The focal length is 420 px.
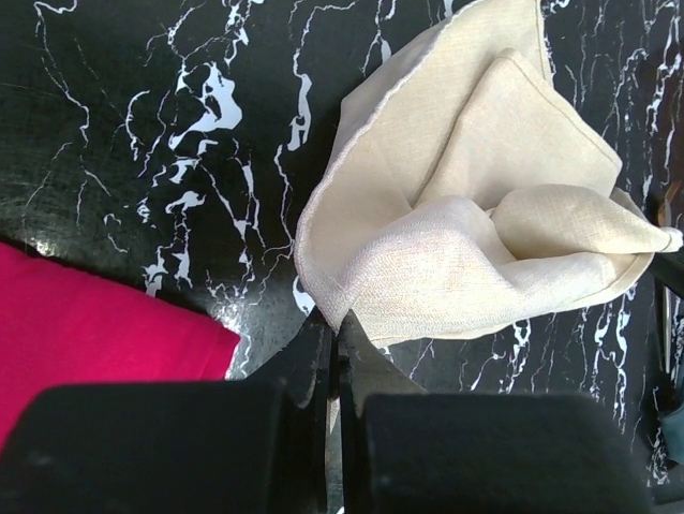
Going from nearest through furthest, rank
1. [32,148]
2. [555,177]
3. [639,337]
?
[32,148] → [555,177] → [639,337]

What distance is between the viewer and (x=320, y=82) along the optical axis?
0.285 m

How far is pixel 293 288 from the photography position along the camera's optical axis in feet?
0.924

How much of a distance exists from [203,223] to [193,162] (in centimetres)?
3.7

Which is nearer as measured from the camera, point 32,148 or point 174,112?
point 32,148

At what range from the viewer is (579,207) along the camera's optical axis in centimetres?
26.6

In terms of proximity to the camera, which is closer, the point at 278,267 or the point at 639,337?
the point at 278,267

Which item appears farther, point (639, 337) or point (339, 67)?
point (639, 337)

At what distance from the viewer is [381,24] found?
1.003ft

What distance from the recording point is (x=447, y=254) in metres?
0.180

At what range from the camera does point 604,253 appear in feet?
0.876

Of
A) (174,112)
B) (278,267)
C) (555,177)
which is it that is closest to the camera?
(174,112)

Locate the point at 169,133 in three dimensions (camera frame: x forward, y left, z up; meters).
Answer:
(0.243, 0.100, 0.072)

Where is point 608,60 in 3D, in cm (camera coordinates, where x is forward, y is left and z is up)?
(43.5, -28.0, 20.6)

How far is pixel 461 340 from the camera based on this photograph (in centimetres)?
35.3

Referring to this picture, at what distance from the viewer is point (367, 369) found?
87mm

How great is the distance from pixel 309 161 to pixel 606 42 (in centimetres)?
36.9

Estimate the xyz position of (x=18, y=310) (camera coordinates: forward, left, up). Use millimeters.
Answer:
(185, 145, -24)

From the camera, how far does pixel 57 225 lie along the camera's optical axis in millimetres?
219

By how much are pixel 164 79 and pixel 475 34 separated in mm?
226

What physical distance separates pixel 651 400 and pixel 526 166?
365mm

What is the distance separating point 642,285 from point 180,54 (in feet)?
1.734

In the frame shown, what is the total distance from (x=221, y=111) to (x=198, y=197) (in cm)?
5.5
